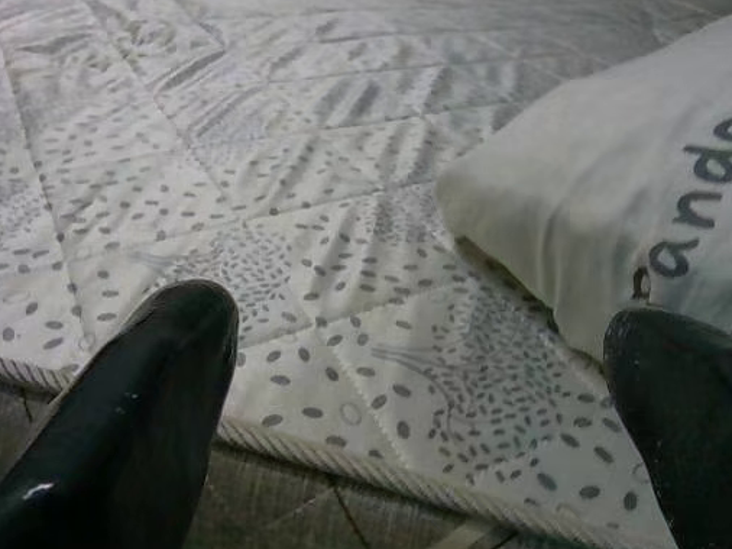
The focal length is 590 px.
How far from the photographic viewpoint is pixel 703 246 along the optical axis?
20.0 cm

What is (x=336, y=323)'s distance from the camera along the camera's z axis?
29.0cm

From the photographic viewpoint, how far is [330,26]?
2.173 ft

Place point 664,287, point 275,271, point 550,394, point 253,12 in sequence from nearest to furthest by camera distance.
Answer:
point 664,287 → point 550,394 → point 275,271 → point 253,12

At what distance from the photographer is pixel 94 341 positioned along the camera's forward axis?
27.2 centimetres

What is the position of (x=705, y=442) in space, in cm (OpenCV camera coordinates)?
(4.2, 2.1, 7.1)

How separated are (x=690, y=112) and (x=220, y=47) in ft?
1.561

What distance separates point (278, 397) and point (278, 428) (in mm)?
15

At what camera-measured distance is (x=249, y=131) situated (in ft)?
1.461

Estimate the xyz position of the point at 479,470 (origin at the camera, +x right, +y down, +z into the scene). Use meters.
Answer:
(0.045, 0.078, 0.231)

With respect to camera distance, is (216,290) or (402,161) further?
(402,161)

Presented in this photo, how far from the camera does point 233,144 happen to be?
1.408ft

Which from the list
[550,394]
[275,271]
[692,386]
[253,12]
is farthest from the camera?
[253,12]

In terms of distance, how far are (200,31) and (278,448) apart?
51.7 centimetres

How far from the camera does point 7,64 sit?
0.516 metres

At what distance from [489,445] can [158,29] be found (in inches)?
21.85

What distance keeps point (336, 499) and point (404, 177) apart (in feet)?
0.789

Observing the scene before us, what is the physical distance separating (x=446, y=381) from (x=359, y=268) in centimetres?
8.8

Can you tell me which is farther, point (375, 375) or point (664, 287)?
point (375, 375)

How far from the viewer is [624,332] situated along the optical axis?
0.094m

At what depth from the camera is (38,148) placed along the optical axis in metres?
0.407

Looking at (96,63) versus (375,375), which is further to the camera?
(96,63)

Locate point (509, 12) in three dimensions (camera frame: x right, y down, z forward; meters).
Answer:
(0.189, -0.345, 0.776)
